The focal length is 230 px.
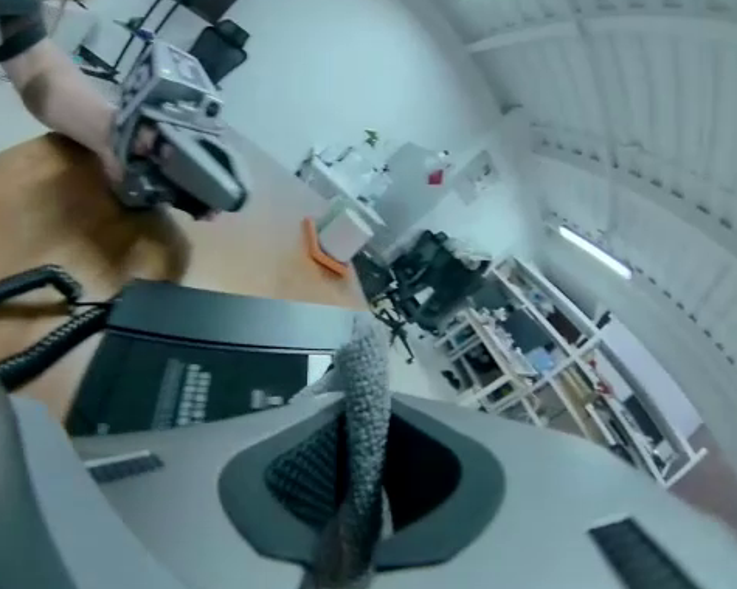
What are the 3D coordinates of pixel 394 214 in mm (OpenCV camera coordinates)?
(268, -807, 2267)

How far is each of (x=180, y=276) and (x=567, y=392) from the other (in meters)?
3.403

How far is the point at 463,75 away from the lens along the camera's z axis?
178.1 cm

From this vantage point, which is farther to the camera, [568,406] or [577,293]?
[577,293]

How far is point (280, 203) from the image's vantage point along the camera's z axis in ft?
1.687

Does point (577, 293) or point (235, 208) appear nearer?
point (235, 208)

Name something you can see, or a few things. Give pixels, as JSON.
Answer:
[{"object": "phone", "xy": [208, 363]}, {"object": "grey cloth", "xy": [359, 422]}]

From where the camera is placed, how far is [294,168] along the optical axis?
6.775 feet

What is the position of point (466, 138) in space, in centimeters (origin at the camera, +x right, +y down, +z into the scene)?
(114.6, -178.8, 224.7)

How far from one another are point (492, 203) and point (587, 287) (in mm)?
2534

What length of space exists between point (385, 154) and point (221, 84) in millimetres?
1762

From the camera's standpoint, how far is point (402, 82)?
1771 millimetres

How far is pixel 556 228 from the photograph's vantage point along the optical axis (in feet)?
10.230

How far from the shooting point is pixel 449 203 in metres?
2.721

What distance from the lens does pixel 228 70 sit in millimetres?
1302

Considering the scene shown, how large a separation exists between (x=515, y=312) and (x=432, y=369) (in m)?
1.307

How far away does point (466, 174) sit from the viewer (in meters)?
2.506

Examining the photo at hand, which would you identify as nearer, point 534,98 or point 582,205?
point 534,98
